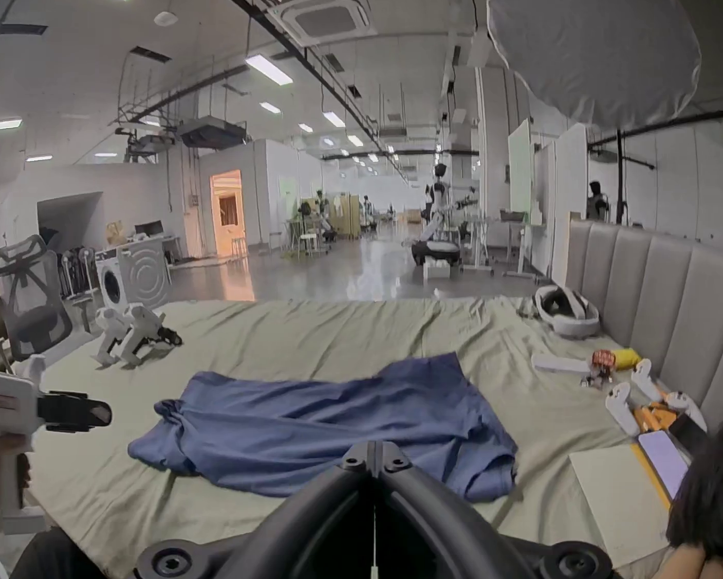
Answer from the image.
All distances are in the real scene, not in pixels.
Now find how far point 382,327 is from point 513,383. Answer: Approximately 1.4 feet.
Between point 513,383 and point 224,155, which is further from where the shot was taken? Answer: Point 224,155 is further away.
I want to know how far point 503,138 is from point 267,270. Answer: Around 17.0 feet, point to point.
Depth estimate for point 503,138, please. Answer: It's 16.4 feet away.
